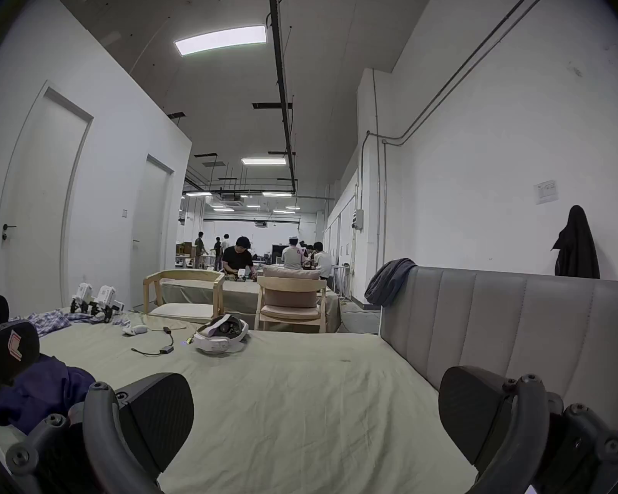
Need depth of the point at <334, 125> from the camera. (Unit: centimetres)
581.1 centimetres

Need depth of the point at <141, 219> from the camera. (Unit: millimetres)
2669 millimetres

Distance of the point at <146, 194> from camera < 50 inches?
no

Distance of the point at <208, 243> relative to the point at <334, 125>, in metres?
5.447 metres

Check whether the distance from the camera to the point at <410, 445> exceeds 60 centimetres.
no

